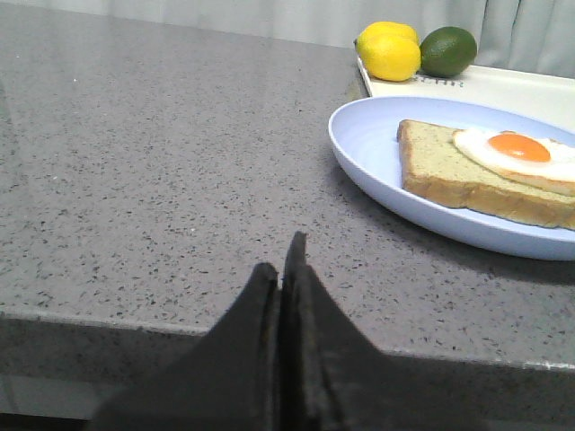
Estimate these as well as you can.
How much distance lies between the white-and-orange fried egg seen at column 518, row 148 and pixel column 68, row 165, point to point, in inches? 11.8 in
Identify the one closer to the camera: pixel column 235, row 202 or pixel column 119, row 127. pixel column 235, row 202
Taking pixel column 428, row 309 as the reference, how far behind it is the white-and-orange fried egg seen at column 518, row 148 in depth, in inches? 3.8 in
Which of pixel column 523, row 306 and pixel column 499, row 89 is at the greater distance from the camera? pixel column 499, row 89
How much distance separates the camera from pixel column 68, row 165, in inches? 11.3 in
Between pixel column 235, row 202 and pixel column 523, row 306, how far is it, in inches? 6.5 in
